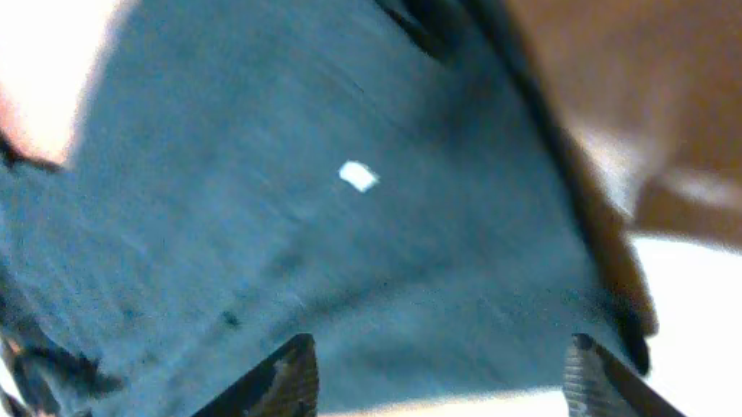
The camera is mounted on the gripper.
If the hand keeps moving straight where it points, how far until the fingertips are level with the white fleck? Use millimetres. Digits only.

70

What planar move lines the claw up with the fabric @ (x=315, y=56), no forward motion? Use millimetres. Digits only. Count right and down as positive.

-39, -51

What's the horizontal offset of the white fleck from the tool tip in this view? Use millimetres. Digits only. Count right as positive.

-28

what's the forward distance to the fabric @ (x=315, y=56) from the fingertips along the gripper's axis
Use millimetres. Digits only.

78

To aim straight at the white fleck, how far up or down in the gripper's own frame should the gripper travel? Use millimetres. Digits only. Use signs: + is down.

-16

